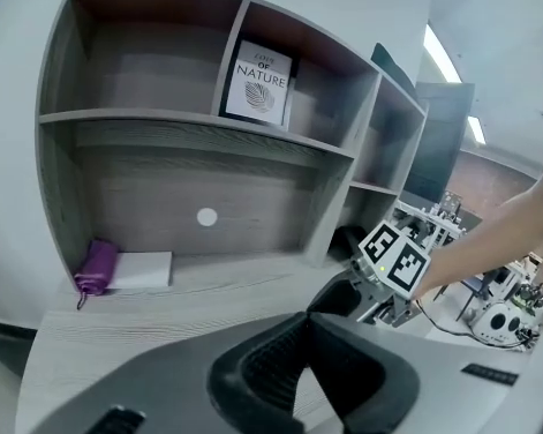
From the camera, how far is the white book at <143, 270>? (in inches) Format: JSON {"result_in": 14.7}
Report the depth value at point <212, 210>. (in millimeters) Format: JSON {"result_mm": 453}
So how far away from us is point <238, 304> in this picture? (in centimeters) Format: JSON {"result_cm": 35.1}
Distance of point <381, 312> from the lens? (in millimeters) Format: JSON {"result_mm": 188}
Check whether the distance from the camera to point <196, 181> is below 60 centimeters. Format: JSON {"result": true}
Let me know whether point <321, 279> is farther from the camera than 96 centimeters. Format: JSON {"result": false}
